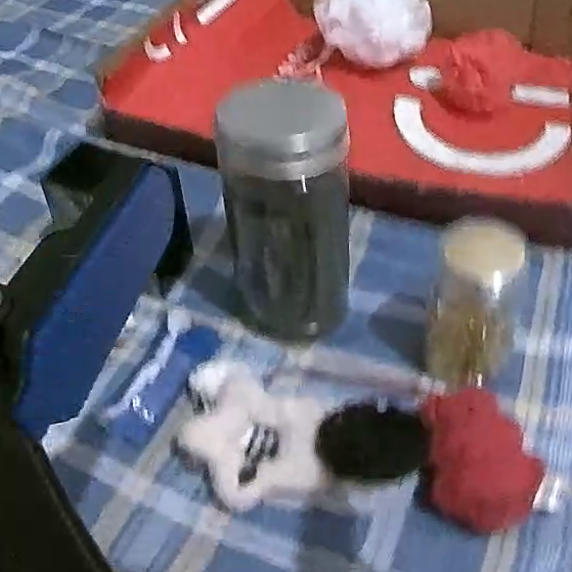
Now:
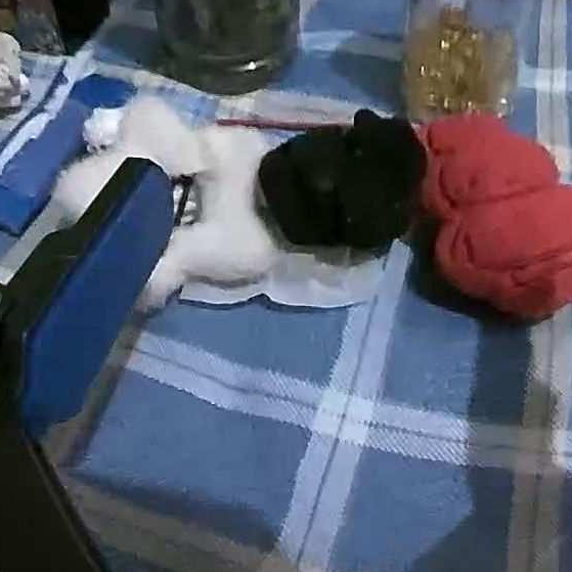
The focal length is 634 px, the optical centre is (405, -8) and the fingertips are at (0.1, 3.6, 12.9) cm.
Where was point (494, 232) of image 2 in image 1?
[469, 484]
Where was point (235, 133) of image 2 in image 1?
[300, 400]
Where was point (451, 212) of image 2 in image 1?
[444, 466]
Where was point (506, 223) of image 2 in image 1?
[477, 479]
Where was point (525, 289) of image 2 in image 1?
[486, 516]
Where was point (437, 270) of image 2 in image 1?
[432, 497]
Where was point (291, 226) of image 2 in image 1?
[338, 467]
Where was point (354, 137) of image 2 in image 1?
[384, 421]
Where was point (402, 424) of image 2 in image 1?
out of view
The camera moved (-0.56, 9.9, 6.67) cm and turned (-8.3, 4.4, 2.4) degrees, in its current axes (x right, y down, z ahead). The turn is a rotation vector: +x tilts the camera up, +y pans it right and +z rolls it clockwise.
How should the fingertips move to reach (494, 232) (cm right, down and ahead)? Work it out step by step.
In image 1: (469, 484)
Lens distortion: too large to triangulate
Depth ~ 14.6 cm
Right of the camera ~ 2.2 cm
Down from the camera ~ 5.9 cm
Offset = (right, down, depth) - fingertips = (2.2, 5.9, 14.6) - (0.1, 3.6, 12.9) = (2.1, 2.3, 1.7) cm
Would the fingertips close on that exact spot? no
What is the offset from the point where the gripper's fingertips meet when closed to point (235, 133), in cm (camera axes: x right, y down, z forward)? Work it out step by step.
In image 1: (300, 400)
Lens distortion: too large to triangulate
Depth ~ 17.6 cm
Right of the camera ~ -4.9 cm
Down from the camera ~ 4.1 cm
Offset = (right, down, depth) - fingertips = (-4.9, 4.1, 17.6) - (0.1, 3.6, 12.9) = (-5.0, 0.5, 4.7) cm
Would the fingertips close on that exact spot? no
